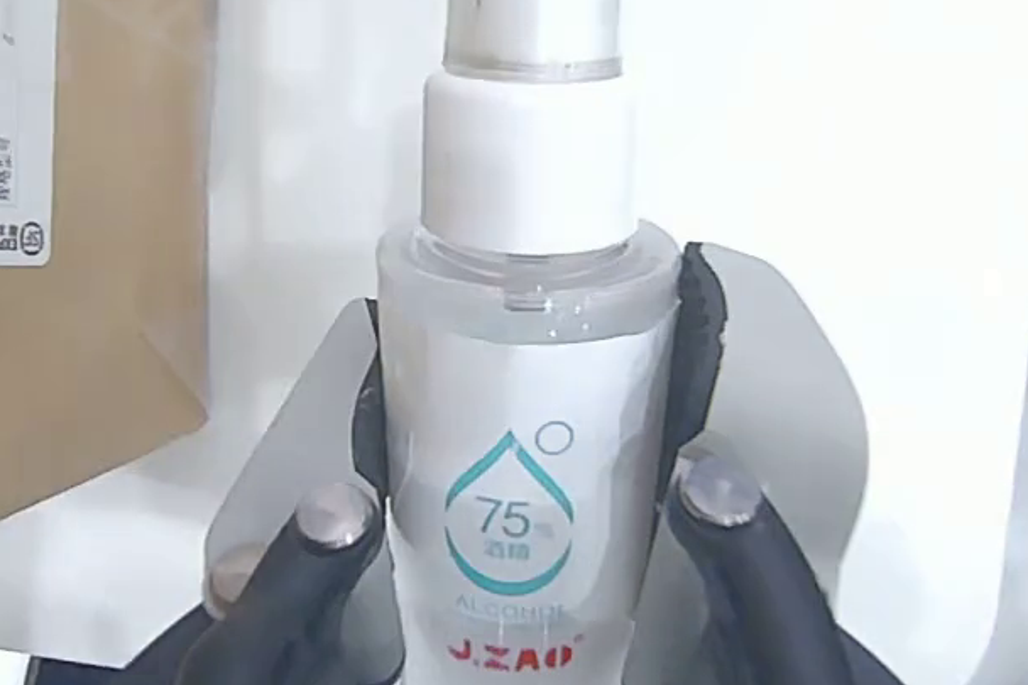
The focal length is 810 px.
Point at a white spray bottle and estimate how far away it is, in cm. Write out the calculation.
Pixel: (531, 296)
Edges: (379, 312), (672, 312)
Apparent size = 672 − 379 = 293 px
True size ≈ 3.7 cm
Distance = focal length × true size ÷ apparent size = 810 × 3.7 ÷ 293 = 10.2 cm
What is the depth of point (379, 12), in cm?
22.6
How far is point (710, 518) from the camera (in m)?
0.083
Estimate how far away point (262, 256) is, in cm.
23.9
